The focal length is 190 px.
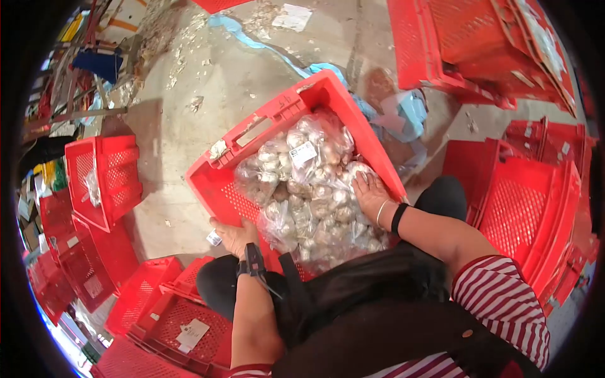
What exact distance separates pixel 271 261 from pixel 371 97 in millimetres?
662

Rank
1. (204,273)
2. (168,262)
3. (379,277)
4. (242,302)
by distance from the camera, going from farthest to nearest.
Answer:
(168,262) > (204,273) > (379,277) > (242,302)

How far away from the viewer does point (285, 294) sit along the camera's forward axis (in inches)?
14.98

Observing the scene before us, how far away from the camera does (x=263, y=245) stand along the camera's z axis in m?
0.551

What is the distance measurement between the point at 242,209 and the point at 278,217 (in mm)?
114

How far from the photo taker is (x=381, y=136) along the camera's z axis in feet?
2.156

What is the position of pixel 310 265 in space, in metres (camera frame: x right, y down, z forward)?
(0.003, 0.254, 0.623)

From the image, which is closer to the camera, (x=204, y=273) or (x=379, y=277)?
(x=379, y=277)

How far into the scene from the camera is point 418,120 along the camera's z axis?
0.596 metres

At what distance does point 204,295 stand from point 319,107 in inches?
24.39

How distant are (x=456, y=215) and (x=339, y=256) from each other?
1.231ft

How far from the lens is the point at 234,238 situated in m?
0.417

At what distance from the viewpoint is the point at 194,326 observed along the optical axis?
46.0 cm

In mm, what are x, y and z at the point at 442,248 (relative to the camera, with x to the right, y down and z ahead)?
(236, 103, 272)

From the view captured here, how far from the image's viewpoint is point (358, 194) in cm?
50.4

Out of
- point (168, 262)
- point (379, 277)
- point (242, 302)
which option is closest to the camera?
point (242, 302)

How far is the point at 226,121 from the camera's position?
651 mm

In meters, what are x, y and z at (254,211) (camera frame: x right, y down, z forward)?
(-0.180, 0.068, 0.613)

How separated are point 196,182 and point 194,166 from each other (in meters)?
0.061

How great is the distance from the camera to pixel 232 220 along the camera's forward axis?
484 millimetres

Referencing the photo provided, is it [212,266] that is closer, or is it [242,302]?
[242,302]

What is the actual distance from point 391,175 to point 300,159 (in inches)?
8.76

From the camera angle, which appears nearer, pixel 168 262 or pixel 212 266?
pixel 212 266
